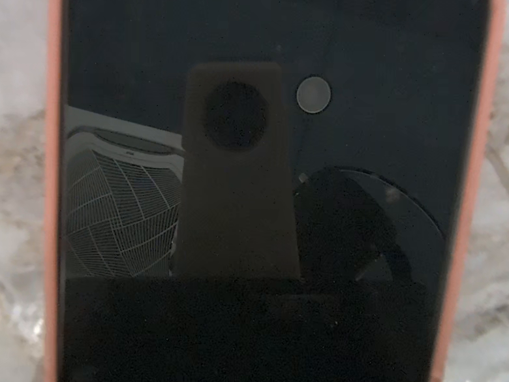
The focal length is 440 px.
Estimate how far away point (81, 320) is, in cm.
8.0
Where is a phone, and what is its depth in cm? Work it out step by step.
Pixel: (275, 42)
Edge pixels: (46, 233), (465, 243)
Size in pixels = sqrt((465 - 46)^2 + (243 - 233)^2) = 419 px
Physical size ≈ 7.3 cm
Distance from the camera = focal length * physical size / size in pixels = 440 * 7.3 / 419 = 7.7 cm
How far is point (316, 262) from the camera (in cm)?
7.7
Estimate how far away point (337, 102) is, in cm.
7.2
